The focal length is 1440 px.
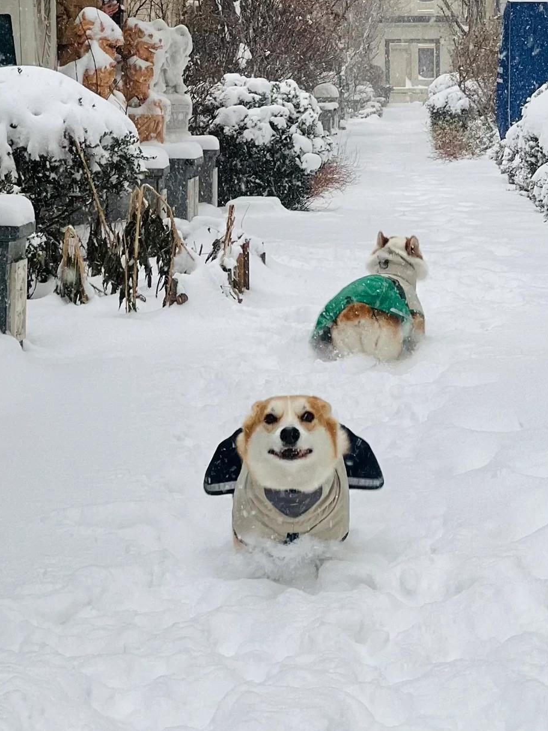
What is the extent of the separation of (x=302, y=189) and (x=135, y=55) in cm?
291

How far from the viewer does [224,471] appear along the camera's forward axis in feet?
13.7

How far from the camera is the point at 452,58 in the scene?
28.7 metres

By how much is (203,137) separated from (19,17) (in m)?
3.38

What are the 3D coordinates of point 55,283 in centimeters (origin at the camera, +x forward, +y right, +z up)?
(827, -124, 47)

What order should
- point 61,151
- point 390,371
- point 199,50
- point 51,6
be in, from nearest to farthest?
point 390,371, point 61,151, point 51,6, point 199,50

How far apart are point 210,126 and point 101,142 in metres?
6.40

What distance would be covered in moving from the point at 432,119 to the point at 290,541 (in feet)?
74.4

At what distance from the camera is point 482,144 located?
80.3 feet

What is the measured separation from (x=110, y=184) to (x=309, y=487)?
4600 millimetres

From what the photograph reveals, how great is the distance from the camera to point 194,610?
3824mm

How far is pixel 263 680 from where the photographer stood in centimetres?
339

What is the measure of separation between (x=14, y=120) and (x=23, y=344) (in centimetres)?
190

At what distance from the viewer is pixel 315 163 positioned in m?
14.3

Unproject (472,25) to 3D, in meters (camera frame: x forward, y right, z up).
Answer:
(26.53, 3.73, 6.39)

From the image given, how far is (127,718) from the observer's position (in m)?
3.22

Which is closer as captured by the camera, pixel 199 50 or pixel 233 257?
pixel 233 257

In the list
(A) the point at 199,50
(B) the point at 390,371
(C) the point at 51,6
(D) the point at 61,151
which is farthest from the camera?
(A) the point at 199,50

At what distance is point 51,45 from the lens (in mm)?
10810

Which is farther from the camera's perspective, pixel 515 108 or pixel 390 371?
pixel 515 108

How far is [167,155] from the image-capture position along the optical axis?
1106cm

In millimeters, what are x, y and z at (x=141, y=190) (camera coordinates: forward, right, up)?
(7944, -732, 964)
